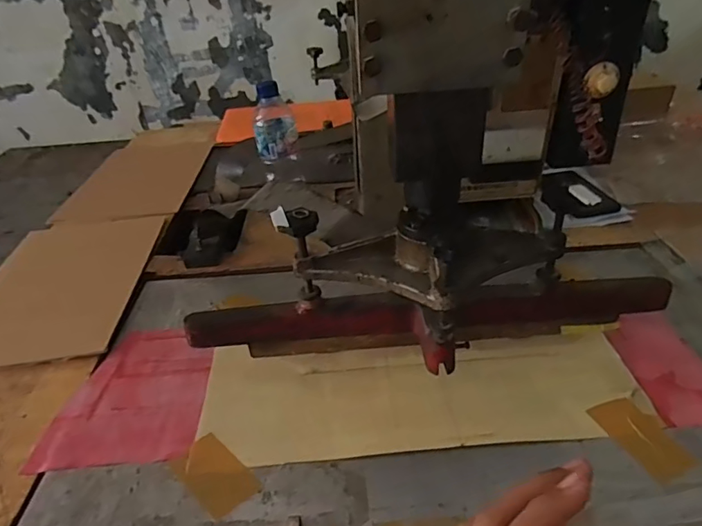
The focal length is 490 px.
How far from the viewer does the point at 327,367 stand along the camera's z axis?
55.7cm

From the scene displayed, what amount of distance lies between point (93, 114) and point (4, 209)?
94.4 cm

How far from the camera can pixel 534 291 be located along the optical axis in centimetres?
49.8

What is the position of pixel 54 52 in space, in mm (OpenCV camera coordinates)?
(-1029, -729, 1714)

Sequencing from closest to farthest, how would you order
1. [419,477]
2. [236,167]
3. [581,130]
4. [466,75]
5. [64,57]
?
[466,75], [419,477], [581,130], [236,167], [64,57]

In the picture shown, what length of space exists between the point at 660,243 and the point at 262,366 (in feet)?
1.942

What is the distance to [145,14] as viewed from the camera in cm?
165.1

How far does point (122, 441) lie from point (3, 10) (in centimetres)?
180.4

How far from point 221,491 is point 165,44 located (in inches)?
65.32

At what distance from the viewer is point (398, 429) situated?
1.576ft

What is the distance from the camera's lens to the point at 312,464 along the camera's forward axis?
1.502 ft

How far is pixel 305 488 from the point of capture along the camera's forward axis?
436 millimetres

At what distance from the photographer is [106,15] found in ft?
5.423

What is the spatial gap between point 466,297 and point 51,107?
6.246ft

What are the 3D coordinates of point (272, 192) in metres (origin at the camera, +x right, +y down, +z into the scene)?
(-0.095, -0.085, 0.598)

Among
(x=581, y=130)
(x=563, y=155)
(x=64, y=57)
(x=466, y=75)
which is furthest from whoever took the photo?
(x=64, y=57)

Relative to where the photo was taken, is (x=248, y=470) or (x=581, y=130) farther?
(x=581, y=130)

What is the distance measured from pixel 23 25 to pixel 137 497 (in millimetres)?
1846

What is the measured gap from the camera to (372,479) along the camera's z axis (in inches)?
17.31

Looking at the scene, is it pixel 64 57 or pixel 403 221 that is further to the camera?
pixel 64 57

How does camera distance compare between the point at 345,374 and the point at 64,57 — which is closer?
the point at 345,374

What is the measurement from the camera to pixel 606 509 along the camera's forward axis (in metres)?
0.405

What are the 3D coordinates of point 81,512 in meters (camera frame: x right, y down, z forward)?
(-0.234, 0.217, 0.430)
